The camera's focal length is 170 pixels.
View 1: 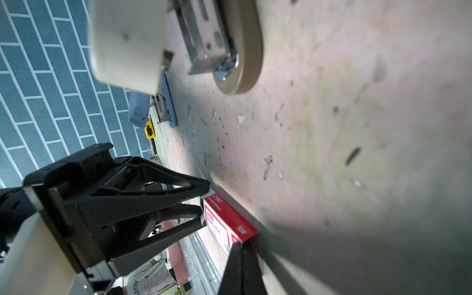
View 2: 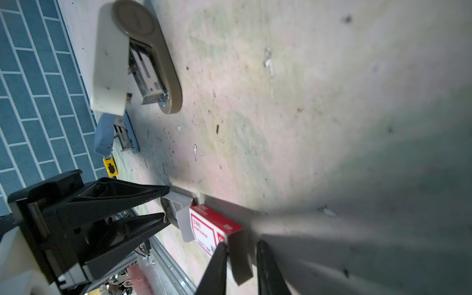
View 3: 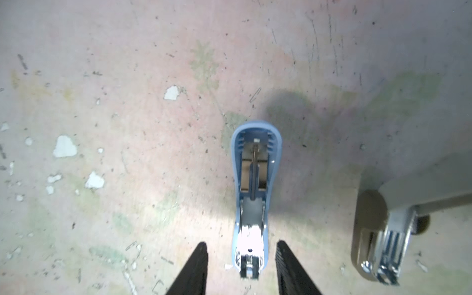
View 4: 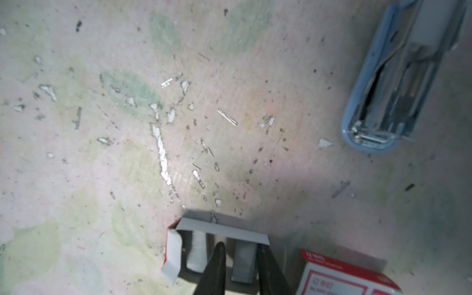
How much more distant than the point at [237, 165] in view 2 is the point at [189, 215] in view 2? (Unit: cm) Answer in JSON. {"value_cm": 4.4}
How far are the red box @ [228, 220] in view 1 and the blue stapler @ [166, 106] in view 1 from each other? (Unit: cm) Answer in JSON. {"value_cm": 15.4}
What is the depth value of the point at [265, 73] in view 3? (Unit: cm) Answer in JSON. {"value_cm": 12.5}
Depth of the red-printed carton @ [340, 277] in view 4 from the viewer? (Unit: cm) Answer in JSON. {"value_cm": 8.3}
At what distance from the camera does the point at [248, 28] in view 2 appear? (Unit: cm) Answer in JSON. {"value_cm": 6.9}
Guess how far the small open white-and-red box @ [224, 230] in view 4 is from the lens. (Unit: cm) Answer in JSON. {"value_cm": 9.4}
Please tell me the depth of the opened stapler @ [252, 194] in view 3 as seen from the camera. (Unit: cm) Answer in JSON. {"value_cm": 11.3}
